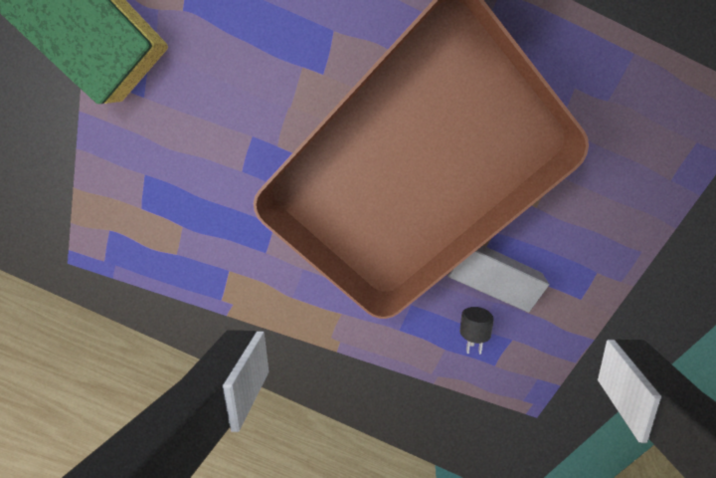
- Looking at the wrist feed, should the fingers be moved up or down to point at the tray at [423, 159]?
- Up.
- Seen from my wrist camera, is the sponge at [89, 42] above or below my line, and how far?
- 108 mm up.
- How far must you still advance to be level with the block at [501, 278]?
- 239 mm.
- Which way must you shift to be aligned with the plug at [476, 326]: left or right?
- Right.
